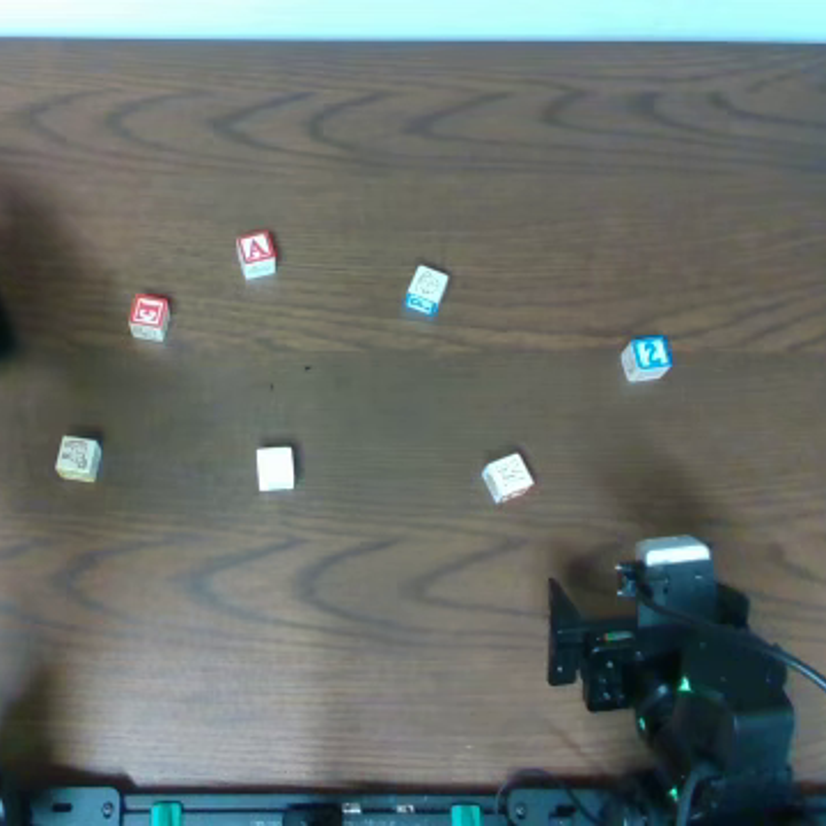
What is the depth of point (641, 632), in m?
0.722
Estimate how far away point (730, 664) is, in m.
0.610
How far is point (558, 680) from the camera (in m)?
0.770
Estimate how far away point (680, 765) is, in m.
0.650
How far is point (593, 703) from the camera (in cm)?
74.6
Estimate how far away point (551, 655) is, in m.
0.748
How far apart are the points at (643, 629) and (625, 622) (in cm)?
1.3
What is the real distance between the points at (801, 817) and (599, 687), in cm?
15.8
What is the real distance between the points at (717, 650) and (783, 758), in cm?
6.8
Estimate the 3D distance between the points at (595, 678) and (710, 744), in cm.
12.0
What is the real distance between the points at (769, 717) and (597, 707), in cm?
18.0
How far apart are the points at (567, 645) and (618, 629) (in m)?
0.037
